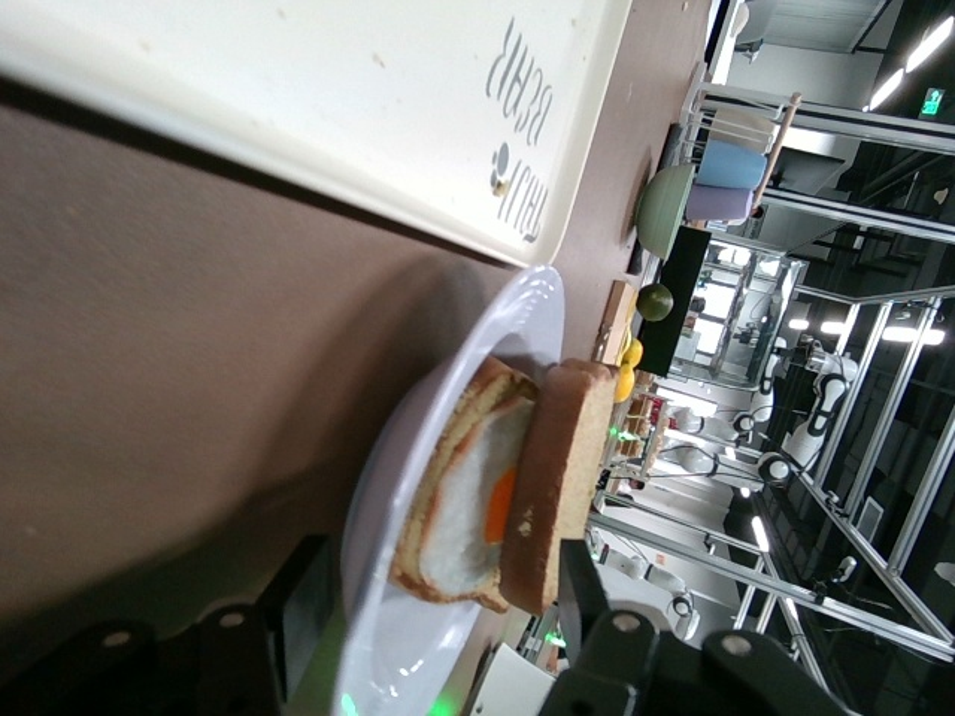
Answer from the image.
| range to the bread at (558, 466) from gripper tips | 7.2 cm. |
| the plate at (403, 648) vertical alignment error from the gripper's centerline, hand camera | Down 7.1 cm. |
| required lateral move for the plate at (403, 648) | Left. |
